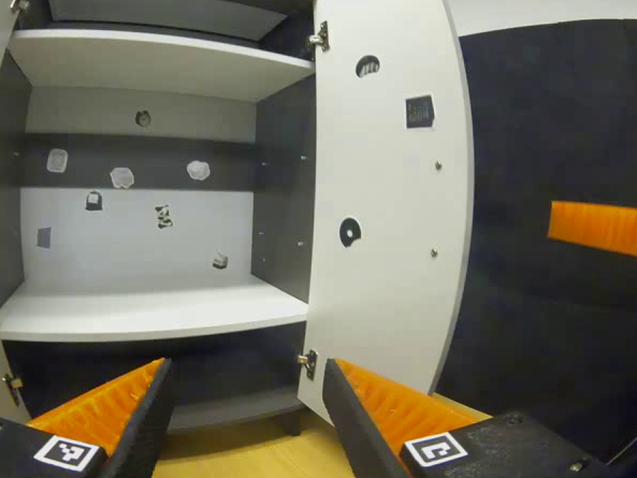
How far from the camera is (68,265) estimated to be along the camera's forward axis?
524mm

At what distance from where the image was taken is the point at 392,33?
34.9 cm

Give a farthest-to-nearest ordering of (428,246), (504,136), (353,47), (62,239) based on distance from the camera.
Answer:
1. (504,136)
2. (62,239)
3. (353,47)
4. (428,246)

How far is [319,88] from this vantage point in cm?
47.1

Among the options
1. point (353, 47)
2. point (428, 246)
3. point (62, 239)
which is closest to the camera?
point (428, 246)

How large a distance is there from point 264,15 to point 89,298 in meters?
0.68

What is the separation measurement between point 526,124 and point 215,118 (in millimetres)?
987

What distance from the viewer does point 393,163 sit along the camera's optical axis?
377mm

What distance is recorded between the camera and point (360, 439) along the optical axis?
0.10m

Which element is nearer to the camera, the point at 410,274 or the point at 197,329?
the point at 410,274

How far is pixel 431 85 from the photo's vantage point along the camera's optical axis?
0.32m

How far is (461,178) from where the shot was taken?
30.8 cm

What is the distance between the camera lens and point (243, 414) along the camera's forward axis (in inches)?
19.07

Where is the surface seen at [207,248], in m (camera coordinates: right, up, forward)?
(-0.228, -0.025, 0.685)

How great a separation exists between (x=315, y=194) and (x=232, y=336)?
16.72 inches

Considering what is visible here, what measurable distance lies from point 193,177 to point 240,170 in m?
0.10

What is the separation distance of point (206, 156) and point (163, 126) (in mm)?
113

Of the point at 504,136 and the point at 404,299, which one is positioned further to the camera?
the point at 504,136

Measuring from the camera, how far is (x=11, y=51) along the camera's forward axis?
254 millimetres

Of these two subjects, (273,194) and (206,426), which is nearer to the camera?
(206,426)

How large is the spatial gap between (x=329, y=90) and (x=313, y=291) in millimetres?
337

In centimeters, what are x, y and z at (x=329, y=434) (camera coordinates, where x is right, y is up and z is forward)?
(4.4, -44.0, 58.5)

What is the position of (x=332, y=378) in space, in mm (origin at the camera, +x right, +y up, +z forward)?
(9, -69, 140)
